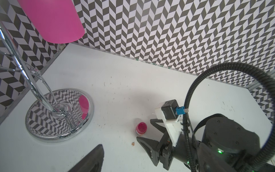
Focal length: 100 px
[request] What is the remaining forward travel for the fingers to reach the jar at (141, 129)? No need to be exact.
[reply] 17 centimeters ahead.
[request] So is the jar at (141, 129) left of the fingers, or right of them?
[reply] I'd say left.
